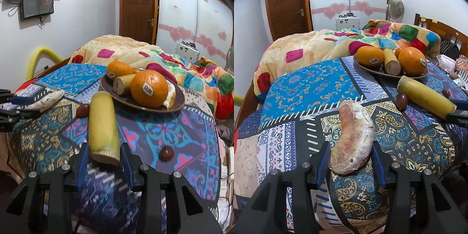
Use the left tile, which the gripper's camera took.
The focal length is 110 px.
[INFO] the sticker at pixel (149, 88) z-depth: 157 mm
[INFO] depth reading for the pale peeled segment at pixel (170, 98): 200 mm
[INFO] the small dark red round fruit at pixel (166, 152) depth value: 134 mm
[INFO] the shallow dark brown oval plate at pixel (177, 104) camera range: 201 mm
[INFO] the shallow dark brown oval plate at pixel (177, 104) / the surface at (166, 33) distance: 1993 mm
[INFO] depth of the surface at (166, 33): 1383 mm
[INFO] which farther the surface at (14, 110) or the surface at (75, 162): the surface at (14, 110)
